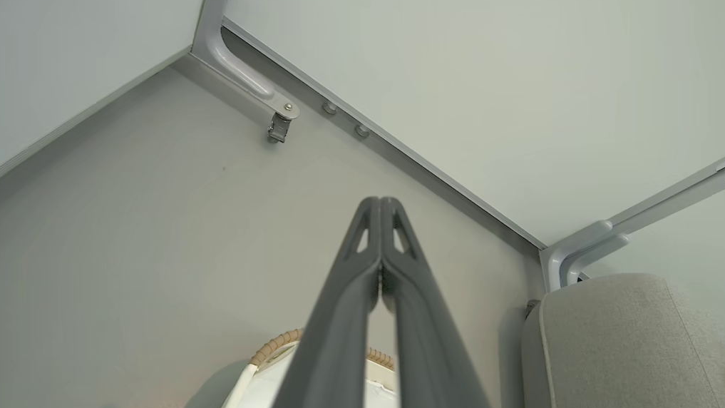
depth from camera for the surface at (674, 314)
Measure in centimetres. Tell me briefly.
Somewhere near 50.3 cm.
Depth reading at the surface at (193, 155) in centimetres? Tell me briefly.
The surface at (193, 155) sits about 57.5 cm away.
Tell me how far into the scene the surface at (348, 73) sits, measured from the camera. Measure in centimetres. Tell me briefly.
Depth: 69.1 cm.
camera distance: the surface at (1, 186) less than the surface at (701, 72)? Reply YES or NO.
YES
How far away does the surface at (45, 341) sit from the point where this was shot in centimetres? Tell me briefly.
It's 37.1 cm away.
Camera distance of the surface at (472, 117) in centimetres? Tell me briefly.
Looks like 69.6 cm.
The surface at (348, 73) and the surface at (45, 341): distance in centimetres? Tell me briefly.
About 60.9 cm.
